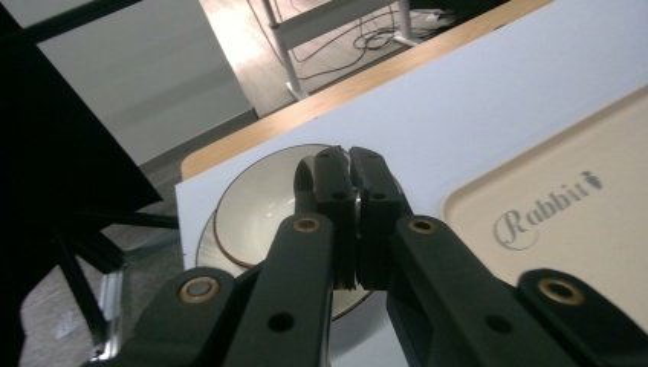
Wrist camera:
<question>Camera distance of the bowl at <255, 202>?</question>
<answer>27.1 cm</answer>
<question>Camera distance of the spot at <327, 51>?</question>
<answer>232.8 cm</answer>
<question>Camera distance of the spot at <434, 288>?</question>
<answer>5.9 cm</answer>
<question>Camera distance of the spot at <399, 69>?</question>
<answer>52.0 cm</answer>
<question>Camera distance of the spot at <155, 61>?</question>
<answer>146.5 cm</answer>
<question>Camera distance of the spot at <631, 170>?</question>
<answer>25.5 cm</answer>
